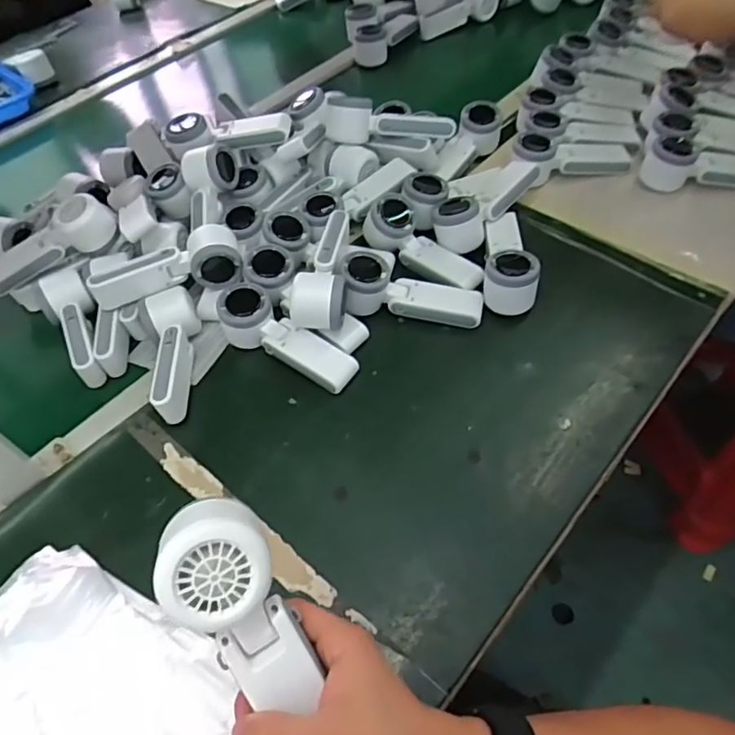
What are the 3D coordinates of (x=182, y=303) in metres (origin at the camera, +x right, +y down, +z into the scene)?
(-0.205, -0.071, 0.626)

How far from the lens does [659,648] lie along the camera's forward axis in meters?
1.08

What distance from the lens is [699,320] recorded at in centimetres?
58.3

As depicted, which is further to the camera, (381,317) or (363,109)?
(363,109)

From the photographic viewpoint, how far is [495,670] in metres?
1.04

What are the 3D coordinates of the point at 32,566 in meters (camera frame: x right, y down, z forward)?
(-0.271, 0.161, 0.455)

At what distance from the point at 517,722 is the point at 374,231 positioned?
1.739ft

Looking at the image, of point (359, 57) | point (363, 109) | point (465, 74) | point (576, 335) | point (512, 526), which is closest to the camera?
point (512, 526)

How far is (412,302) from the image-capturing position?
0.63 meters

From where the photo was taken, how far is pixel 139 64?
1.14 m

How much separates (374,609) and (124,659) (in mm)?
190

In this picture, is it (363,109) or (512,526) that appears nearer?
(512,526)

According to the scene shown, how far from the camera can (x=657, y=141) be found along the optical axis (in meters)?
0.72

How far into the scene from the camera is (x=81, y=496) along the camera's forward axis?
1.762 feet

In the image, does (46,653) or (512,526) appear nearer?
(46,653)

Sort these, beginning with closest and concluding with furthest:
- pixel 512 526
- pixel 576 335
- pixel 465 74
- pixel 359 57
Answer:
pixel 512 526 → pixel 576 335 → pixel 359 57 → pixel 465 74

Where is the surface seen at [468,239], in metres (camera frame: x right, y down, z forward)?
(0.121, -0.153, 0.672)

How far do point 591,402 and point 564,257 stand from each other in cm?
20.0

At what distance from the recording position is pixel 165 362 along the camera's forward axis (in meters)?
0.58

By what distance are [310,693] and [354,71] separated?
103.0 cm

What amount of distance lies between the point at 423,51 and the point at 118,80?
0.59 meters

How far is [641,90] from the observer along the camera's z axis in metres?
0.87

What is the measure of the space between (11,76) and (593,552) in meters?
1.50
